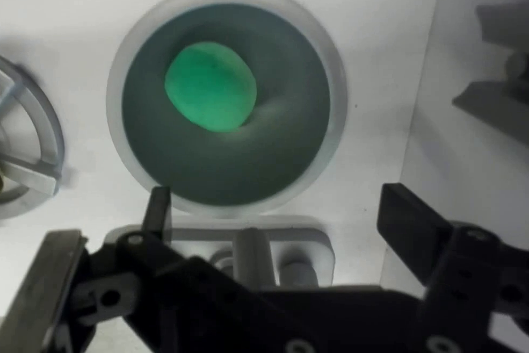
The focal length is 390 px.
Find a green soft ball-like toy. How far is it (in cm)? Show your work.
Position in the image: (212, 85)
Opposite edges: (176, 56), (248, 117)
Apparent span = √((248 − 176)² + (117 − 56)²) = 94 px
True span ≈ 6.6 cm
Depth = focal length × true span / apparent span = 390 × 6.6 / 94 = 27.4 cm
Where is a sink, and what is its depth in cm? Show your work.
Position in the image: (282, 165)
Opposite edges: (106, 99), (347, 99)
Apparent span = 347 − 106 = 241 px
True span ≈ 16.3 cm
Depth = focal length × true span / apparent span = 390 × 16.3 / 241 = 26.4 cm
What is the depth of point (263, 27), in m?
0.254
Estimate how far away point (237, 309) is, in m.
0.084
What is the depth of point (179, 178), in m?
0.296
